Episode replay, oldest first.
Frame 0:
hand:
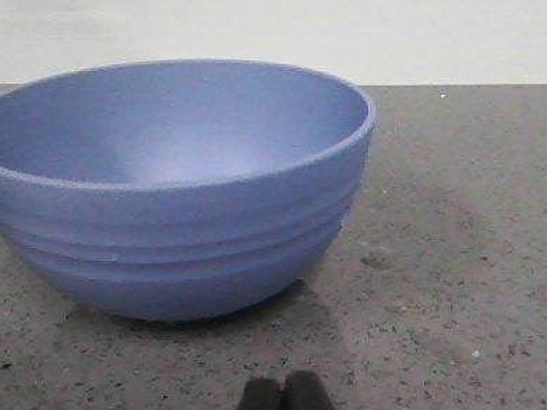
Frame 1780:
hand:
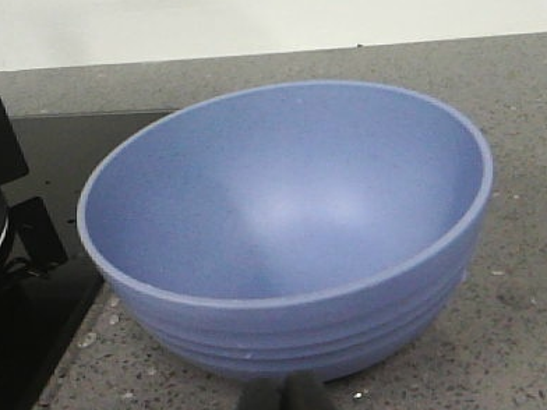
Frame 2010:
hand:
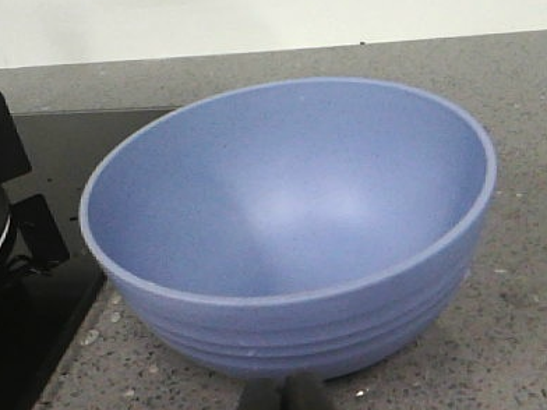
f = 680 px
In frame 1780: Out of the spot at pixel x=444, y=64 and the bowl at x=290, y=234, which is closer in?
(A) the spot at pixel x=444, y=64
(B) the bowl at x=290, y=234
(B)
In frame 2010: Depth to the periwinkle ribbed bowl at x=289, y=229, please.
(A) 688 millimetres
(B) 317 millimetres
(B)
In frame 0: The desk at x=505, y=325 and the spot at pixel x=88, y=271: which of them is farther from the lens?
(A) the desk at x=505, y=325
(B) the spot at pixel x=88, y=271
(A)
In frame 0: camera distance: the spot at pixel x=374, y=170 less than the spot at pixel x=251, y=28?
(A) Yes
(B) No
(A)
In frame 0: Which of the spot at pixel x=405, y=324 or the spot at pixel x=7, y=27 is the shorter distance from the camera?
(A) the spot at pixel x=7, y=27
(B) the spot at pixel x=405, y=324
(B)
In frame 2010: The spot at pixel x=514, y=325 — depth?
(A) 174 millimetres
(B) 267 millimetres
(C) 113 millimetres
(B)
